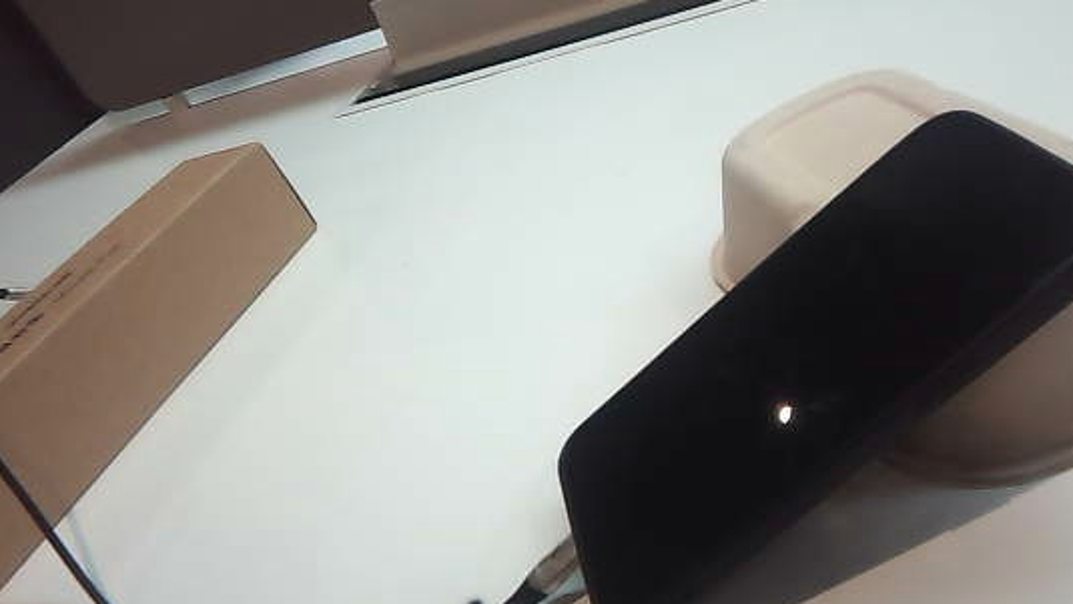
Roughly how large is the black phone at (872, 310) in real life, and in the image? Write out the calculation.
True size ≈ 16.1 cm
Opposite edges: (578, 547), (1062, 159)
Apparent size = √((1062 - 578)² + (547 - 159)²) = 620 px
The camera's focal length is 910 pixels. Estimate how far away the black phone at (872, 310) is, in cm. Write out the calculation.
Distance from the camera = focal length · true size / apparent size = 910 · 16.1 / 620 = 23.6 cm
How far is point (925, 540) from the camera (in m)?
0.24
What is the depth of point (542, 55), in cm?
70.0
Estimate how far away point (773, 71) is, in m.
0.52
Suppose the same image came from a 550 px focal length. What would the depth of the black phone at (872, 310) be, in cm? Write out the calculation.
Distance from the camera = focal length · true size / apparent size = 550 · 16.1 / 620 = 14.3 cm
